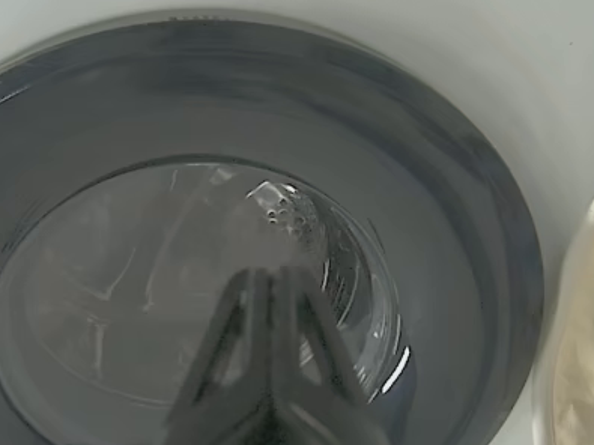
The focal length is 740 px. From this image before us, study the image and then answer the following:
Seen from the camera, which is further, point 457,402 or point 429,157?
point 457,402

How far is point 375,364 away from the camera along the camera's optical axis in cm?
57.6

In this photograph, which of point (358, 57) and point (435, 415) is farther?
point (435, 415)

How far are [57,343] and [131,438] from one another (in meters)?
0.109

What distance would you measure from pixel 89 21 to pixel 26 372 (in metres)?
0.269

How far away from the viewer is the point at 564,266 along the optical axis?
0.543 m

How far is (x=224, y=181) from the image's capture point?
0.511 metres

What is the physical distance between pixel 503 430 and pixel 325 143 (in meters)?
0.326

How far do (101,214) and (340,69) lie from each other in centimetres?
19.2

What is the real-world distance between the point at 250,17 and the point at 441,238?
191mm

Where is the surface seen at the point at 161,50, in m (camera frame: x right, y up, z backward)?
(-0.074, 0.092, -0.391)

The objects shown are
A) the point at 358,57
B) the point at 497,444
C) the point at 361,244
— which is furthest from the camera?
the point at 497,444

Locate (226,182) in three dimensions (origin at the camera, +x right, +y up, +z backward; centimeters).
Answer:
(-5.1, 2.8, -51.5)

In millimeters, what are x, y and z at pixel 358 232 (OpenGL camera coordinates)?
(42, -7, -526)

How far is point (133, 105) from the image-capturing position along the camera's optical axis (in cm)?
41.3

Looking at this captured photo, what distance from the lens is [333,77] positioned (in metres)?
0.413

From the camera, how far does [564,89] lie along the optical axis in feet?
1.608

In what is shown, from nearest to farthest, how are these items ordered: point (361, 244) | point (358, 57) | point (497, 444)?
point (358, 57)
point (361, 244)
point (497, 444)

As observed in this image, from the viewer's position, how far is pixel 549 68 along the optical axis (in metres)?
0.481

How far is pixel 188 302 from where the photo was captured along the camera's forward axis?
558 mm

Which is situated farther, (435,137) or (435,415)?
(435,415)

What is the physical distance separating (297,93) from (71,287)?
0.738 feet

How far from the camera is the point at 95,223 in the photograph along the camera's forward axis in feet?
1.623
